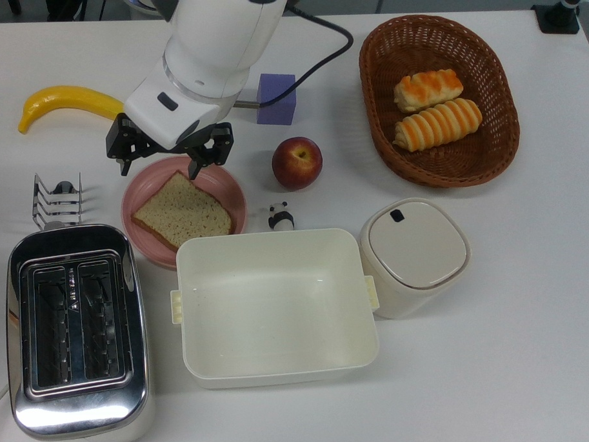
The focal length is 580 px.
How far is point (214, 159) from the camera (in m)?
0.74
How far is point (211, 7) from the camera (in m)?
0.47
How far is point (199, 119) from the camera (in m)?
0.57
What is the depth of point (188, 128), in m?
0.56
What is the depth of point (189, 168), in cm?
77.5
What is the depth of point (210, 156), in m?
0.73
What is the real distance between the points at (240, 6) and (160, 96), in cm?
12.9
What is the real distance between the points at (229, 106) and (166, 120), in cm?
7.7
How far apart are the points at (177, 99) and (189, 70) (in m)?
0.03
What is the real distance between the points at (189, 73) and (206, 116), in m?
0.05
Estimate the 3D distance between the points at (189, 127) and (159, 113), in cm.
3.3
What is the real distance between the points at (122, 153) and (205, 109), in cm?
17.5
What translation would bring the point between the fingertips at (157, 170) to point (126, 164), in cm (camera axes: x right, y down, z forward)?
-3.5, -0.3, -4.3
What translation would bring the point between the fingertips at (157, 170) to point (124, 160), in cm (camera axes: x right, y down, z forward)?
-3.7, -0.7, -4.4
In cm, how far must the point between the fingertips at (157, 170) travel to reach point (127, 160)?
6.3
